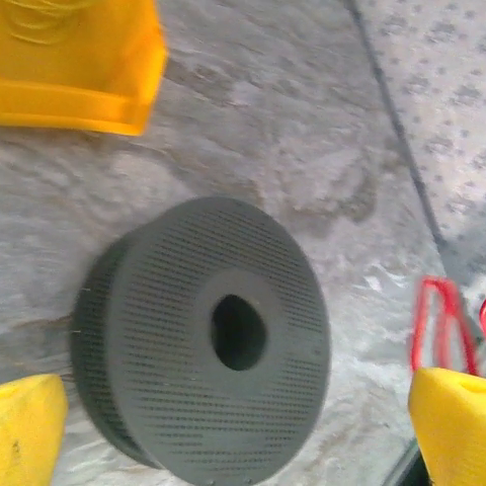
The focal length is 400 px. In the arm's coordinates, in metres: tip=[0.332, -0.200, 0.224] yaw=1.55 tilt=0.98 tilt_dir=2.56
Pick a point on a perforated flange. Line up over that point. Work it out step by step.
Perforated flange: pixel (199, 333)
Where the gripper would land: (28, 385)
Offset right in the image ≈ 0.085 m
Offset up in the image ≈ 0.033 m
Image right, in the arm's axes = (cos(yaw), sin(yaw)) = (cos(1.55), sin(1.55)) = (0.021, 1.000)
Image up, in the arm's axes = (-sin(yaw), cos(yaw)) = (-1.000, 0.021)
Move = offset right × image right + offset up × image up = 0.085 × (0.021, 1.000) + 0.033 × (-1.000, 0.021) = (-0.031, 0.086) m
Target = tip + move = (0.332, -0.200) + (-0.031, 0.086) = (0.301, -0.114) m
Distance to move = √((-0.031)² + 0.086²) = 0.091 m
Lined up before the move (within 0.02 m)? 0.091 ≥ 0.02, so no
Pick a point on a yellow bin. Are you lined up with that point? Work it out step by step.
Yellow bin: pixel (85, 68)
Where the gripper would land: (28, 385)
Offset right in the image ≈ 0.002 m
Offset up in the image ≈ 0.246 m
Image right, in the arm's axes = (cos(yaw), sin(yaw)) = (cos(1.55), sin(1.55)) = (0.021, 1.000)
Image up, in the arm's axes = (-sin(yaw), cos(yaw)) = (-1.000, 0.021)
Move = offset right × image right + offset up × image up = 0.002 × (0.021, 1.000) + 0.246 × (-1.000, 0.021) = (-0.246, 0.007) m
Target = tip + move = (0.332, -0.200) + (-0.246, 0.007) = (0.086, -0.193) m
Distance to move = √((-0.246)² + 0.007²) = 0.246 m
Lined up (within 0.02 m)? 0.246 ≥ 0.02, so no
